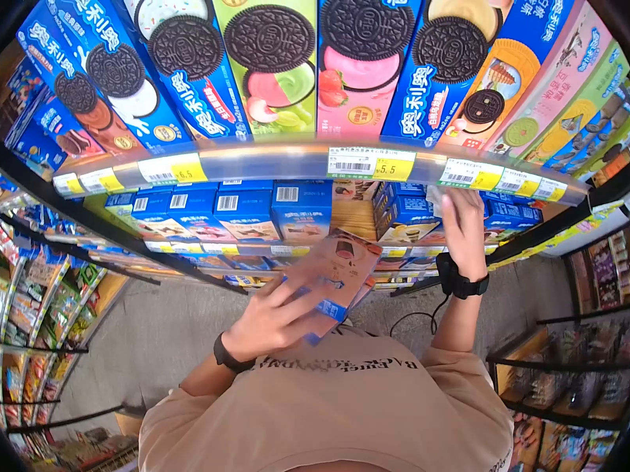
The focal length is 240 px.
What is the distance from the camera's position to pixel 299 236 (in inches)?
17.68

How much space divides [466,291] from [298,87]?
0.33m

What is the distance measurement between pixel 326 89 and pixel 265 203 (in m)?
0.22

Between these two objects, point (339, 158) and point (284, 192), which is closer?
point (339, 158)

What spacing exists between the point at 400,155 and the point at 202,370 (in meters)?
0.37

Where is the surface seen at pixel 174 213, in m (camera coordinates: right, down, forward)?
(-0.224, -0.036, 0.339)

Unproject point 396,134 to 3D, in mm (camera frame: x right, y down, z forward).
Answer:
(68, -85, 181)

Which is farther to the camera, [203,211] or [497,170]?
[203,211]

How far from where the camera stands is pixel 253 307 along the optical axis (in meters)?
0.28

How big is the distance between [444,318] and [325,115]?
0.36m

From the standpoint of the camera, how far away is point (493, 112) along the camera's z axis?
14.1cm

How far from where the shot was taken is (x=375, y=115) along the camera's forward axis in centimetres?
16.5

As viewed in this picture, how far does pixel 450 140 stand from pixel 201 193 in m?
0.34

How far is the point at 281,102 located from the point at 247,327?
24.9cm

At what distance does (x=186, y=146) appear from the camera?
189 millimetres

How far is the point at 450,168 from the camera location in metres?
0.20

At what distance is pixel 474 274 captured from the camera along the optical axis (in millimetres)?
287

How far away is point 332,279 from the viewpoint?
293 mm

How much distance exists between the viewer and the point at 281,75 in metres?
0.13

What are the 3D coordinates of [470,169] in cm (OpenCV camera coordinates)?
(15.6, -6.6, 20.0)

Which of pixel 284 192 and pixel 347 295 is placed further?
pixel 284 192
